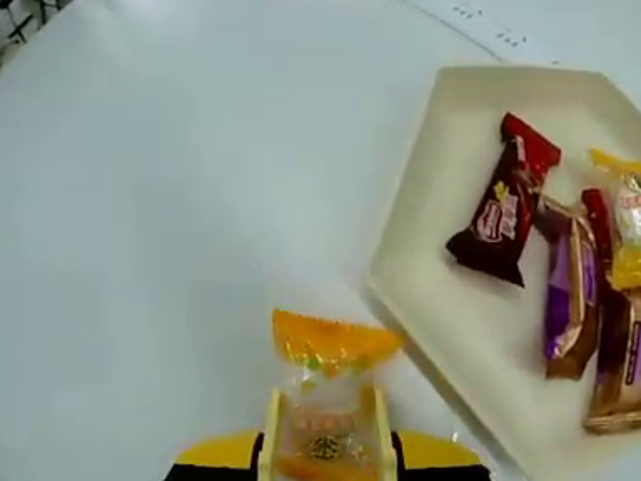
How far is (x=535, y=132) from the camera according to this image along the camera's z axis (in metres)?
0.16

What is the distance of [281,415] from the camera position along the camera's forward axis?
11.2cm

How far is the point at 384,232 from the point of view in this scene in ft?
0.53

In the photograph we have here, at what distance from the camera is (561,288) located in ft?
0.40

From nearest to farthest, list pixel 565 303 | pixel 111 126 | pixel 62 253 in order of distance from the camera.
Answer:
pixel 565 303 → pixel 62 253 → pixel 111 126

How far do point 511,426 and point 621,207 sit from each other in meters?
0.11

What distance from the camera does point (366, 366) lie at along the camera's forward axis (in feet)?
0.43

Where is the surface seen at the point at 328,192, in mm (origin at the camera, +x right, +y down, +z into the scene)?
(4, -24, 174)

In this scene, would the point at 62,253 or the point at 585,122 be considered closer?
the point at 585,122

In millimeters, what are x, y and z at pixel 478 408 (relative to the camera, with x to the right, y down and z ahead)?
(67, 70, 126)

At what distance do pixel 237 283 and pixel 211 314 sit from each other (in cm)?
2.0

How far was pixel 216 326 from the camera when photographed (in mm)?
159

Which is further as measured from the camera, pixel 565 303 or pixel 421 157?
pixel 421 157

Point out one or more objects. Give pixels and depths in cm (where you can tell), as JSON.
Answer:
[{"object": "white power strip", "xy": [456, 10], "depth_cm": 21.7}, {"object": "white round table", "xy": [172, 141], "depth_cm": 20.1}, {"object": "beige tray", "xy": [431, 283], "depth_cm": 14.7}, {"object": "orange-and-clear wrapped snack", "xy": [323, 399]}]

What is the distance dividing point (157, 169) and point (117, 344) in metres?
0.10

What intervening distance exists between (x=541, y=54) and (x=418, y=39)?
0.10 metres

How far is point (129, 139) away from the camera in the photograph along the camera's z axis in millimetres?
210

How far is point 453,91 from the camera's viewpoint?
0.521ft
